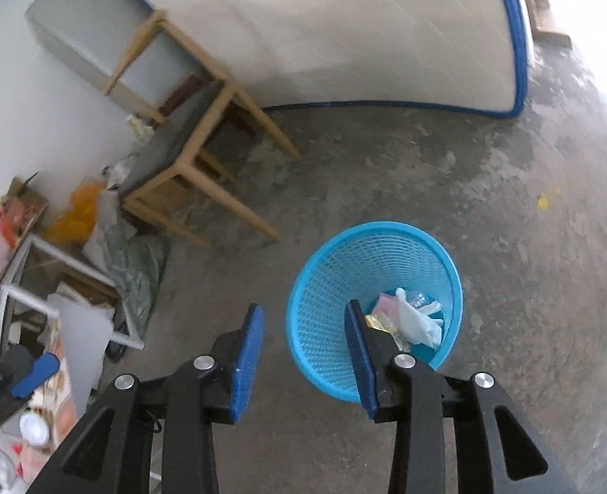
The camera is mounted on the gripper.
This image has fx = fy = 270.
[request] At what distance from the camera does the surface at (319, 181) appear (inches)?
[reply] Approx. 32.8 inches.
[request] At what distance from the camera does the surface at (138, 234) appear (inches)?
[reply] Approx. 52.0 inches.
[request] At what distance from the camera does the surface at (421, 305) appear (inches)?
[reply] Approx. 18.1 inches.
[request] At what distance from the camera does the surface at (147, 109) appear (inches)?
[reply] Approx. 30.8 inches.
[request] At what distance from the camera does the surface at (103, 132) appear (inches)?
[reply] Approx. 59.8 inches.
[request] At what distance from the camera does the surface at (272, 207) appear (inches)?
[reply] Approx. 35.6 inches.
